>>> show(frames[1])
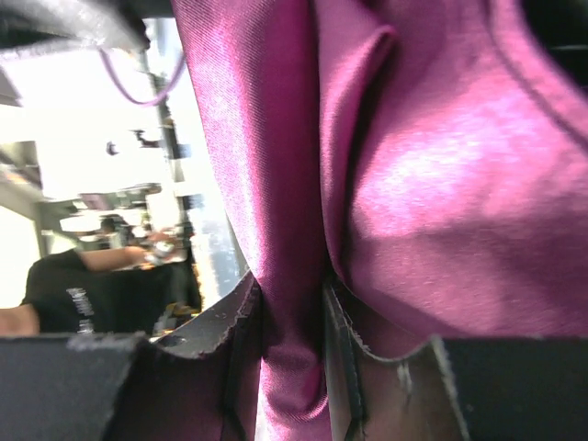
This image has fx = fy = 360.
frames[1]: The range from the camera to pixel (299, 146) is 10.5 centimetres.
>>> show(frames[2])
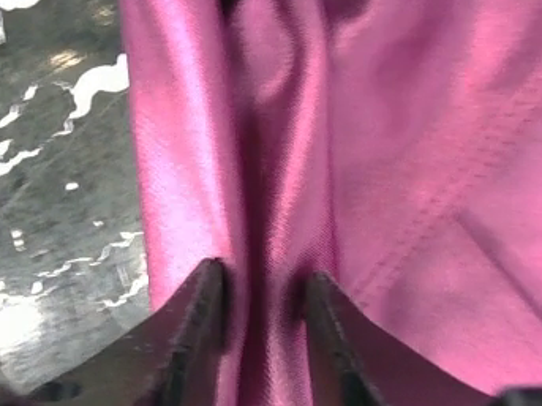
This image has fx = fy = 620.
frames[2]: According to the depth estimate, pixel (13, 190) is 19.0 centimetres from the camera.
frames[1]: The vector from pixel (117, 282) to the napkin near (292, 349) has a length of 93.4 centimetres.
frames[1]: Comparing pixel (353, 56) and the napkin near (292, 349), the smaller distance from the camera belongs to pixel (353, 56).
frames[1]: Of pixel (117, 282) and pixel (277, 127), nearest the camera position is pixel (277, 127).
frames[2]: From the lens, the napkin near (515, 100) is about 15.3 centimetres away.
